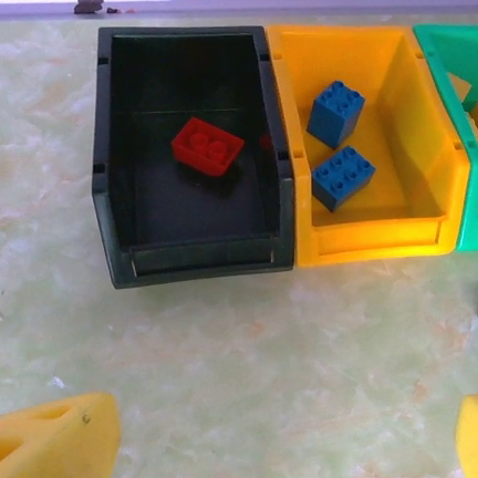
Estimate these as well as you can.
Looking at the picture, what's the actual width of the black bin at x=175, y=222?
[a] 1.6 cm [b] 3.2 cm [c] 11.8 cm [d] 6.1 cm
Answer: c
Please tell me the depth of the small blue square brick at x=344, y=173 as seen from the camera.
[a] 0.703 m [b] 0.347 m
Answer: b
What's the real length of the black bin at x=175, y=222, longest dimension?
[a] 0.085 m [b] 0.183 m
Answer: b
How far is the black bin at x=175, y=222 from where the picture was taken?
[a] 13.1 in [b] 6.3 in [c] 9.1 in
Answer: a
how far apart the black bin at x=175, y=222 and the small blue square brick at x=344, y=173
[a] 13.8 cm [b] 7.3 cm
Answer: a
